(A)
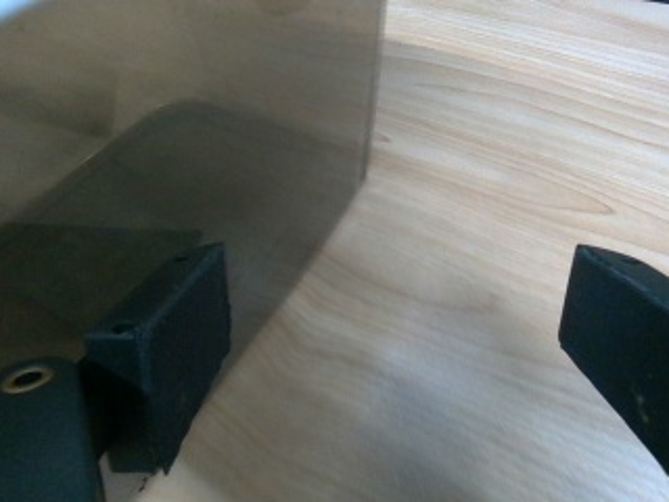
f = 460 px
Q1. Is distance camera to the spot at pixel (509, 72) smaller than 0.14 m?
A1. No.

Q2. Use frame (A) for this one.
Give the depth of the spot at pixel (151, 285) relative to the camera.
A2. 0.08 m.

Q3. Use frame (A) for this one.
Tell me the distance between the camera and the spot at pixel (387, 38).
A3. 0.27 m.

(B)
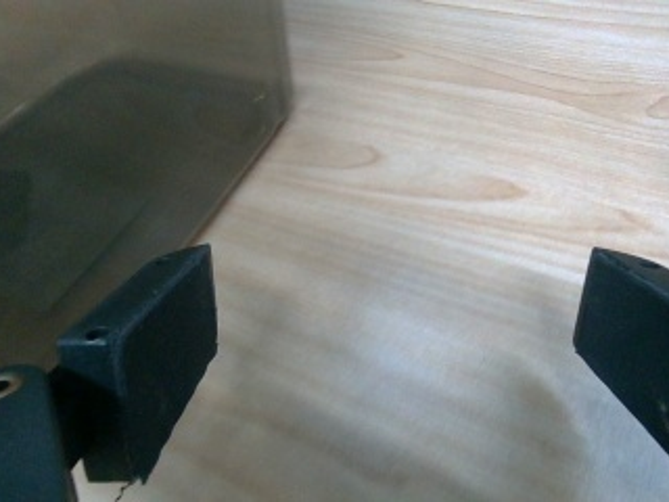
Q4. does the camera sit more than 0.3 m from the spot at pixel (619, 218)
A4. No.

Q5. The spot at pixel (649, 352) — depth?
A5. 0.07 m.

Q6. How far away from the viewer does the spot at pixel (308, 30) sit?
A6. 0.22 m.

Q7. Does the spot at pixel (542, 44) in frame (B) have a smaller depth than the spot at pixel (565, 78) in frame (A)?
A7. Yes.

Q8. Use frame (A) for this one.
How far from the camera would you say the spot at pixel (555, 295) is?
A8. 0.15 m.

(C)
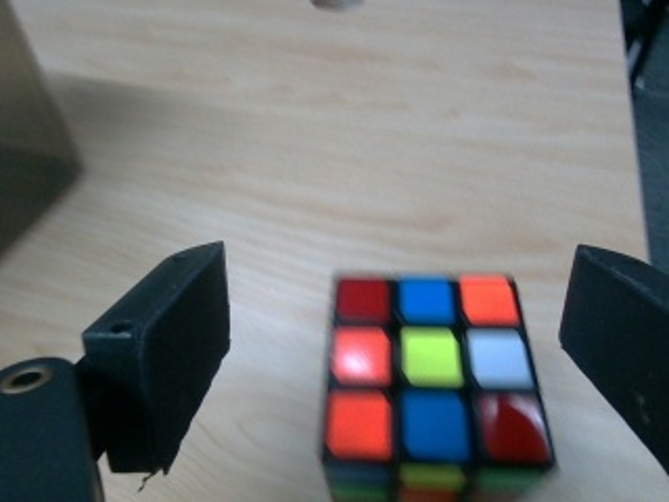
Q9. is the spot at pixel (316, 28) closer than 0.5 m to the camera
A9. Yes.

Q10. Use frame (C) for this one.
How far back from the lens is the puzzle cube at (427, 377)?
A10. 0.12 m.

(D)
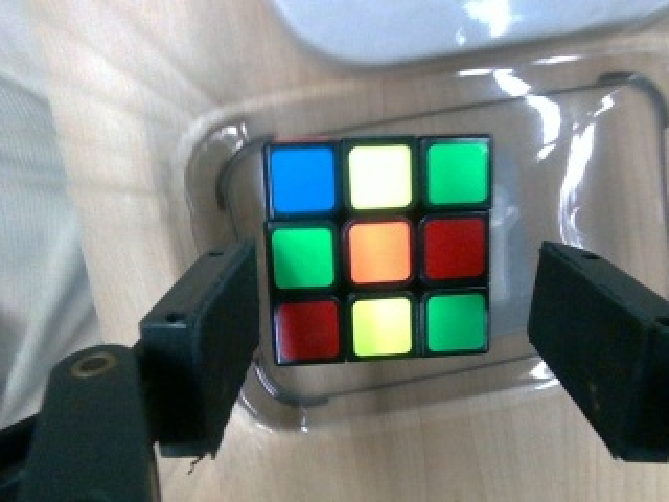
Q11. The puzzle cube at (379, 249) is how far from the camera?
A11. 0.09 m.

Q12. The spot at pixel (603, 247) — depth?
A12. 0.17 m.

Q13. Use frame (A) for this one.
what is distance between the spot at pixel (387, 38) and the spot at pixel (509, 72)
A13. 0.07 m.

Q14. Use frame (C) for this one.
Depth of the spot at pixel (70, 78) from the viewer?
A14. 0.36 m.

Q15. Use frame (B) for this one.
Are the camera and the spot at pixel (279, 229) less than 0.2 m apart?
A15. Yes.

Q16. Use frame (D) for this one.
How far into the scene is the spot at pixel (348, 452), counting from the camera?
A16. 0.18 m.

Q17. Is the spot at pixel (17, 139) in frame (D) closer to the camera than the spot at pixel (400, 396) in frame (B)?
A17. No.

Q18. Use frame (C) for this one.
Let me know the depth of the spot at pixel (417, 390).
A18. 0.11 m.

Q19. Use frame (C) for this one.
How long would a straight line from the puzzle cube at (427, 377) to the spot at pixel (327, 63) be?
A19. 0.29 m.

